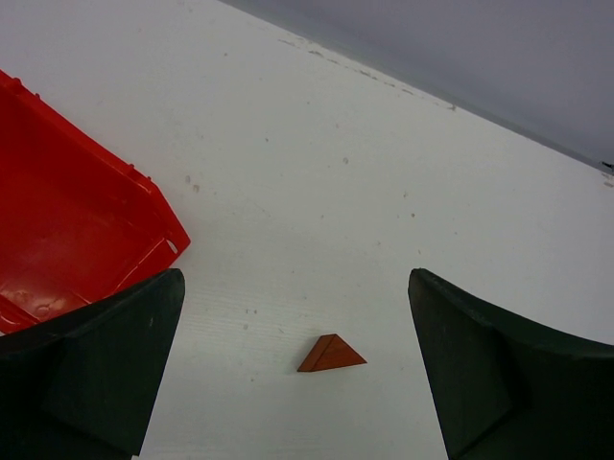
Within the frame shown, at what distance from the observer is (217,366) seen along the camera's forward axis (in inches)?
12.47

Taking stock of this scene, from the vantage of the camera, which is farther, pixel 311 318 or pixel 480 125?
pixel 480 125

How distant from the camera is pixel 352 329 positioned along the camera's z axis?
384 mm

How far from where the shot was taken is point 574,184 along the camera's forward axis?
679 millimetres

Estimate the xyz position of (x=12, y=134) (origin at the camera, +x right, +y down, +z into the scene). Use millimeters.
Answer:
(-233, -76, 287)

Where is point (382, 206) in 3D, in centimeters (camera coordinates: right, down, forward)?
(8.4, -3.2, 45.4)

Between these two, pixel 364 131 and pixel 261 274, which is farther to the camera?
pixel 364 131

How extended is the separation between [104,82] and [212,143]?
112 mm

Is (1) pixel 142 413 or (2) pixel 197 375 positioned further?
(2) pixel 197 375

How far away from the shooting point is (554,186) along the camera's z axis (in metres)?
0.647

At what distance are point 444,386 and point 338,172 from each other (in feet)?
1.145

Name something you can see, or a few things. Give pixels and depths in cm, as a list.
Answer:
- smooth reddish-brown wedge (331, 354): 33.6 cm

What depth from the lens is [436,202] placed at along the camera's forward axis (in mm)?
498

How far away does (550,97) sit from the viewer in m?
0.622

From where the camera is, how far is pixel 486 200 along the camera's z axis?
1.797ft

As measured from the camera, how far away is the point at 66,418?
7.9 cm

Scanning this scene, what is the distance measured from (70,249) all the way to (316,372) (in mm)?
236

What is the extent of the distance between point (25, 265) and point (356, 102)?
0.399 metres
